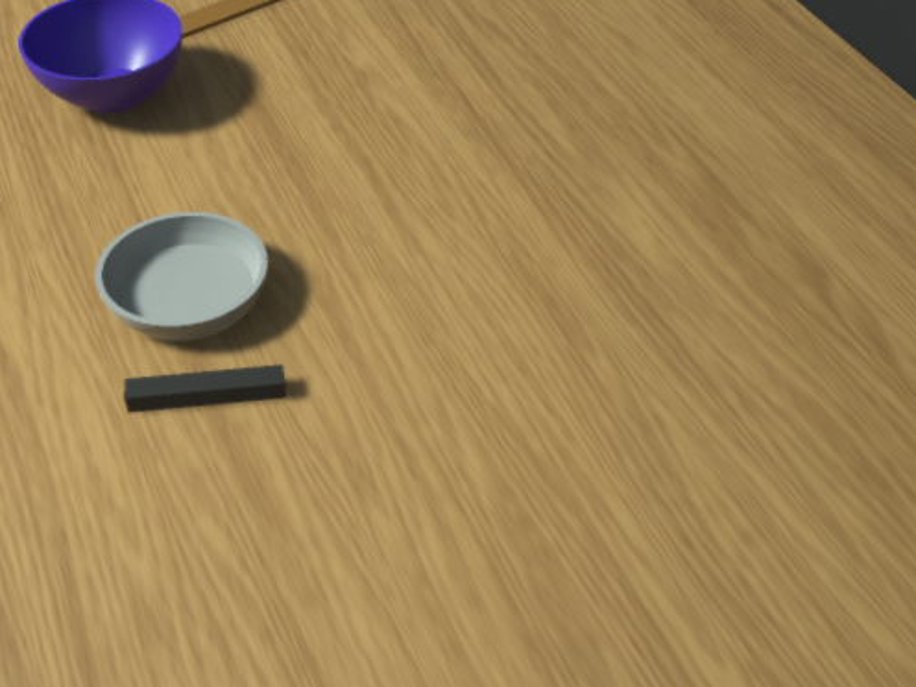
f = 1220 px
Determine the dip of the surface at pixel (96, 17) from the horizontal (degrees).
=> 67 degrees
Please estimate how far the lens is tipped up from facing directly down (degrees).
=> 45 degrees
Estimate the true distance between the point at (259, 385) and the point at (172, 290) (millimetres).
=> 84 mm
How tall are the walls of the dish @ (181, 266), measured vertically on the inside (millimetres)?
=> 14 mm
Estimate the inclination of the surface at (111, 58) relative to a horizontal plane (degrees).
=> 42 degrees
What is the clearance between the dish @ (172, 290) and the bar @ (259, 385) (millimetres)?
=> 23 mm
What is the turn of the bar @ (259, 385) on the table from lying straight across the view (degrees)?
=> 8 degrees
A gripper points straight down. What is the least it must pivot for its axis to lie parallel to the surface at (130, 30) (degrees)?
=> 33 degrees
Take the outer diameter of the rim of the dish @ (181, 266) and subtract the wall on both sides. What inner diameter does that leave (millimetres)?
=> 76 mm
